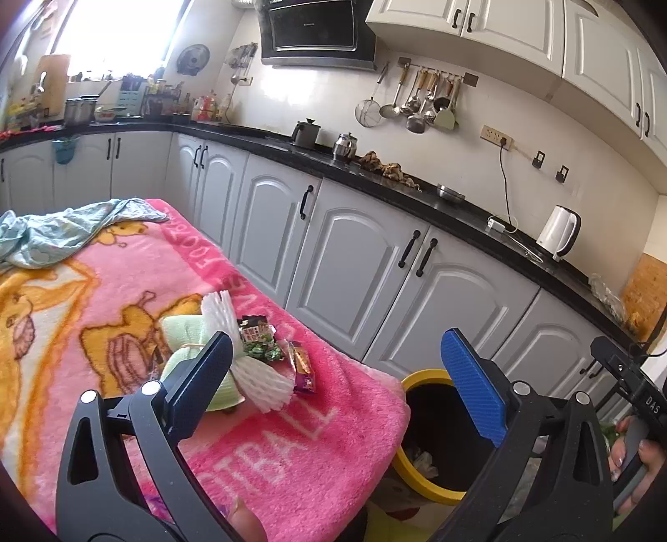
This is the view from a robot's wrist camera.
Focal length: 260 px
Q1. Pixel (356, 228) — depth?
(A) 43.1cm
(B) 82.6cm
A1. B

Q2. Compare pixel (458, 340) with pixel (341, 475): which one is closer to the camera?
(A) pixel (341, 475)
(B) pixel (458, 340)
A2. B

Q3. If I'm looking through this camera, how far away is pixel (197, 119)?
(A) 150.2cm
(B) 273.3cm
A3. A

